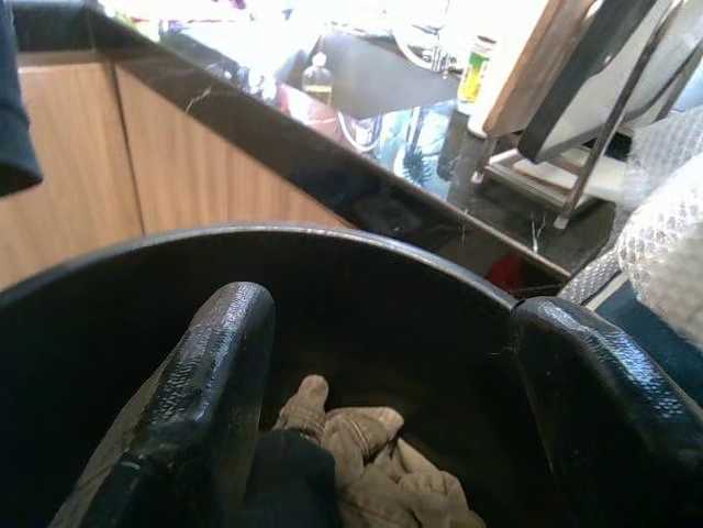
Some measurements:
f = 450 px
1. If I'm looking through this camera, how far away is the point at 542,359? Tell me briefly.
Approximately 87 millimeters.
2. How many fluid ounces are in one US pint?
16 fluid ounces
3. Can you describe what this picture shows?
A gripper with two dark fingers reaches over a large black container with crumpled cloth inside, next to a dark countertop with kitchen items and wooden cabinets below.
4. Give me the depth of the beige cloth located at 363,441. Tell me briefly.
Roughly 322 millimeters.
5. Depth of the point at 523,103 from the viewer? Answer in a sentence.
Its depth is about 415 millimeters.
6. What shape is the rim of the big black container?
Round and curved
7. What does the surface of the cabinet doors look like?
The cabinet doors have a light brown wood-grain pattern.
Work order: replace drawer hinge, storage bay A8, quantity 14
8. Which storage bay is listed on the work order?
Bay A8
